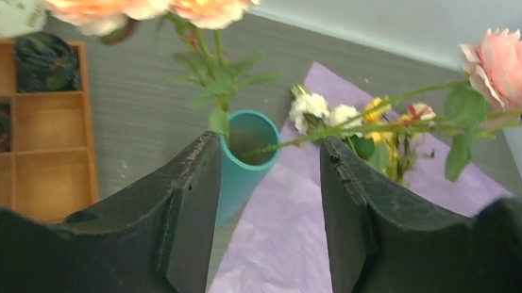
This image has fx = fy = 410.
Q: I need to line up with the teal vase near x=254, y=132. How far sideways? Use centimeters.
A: 2.1 centimeters left, more or less.
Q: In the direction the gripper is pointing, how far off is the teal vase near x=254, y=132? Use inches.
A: Around 7.2 inches forward.
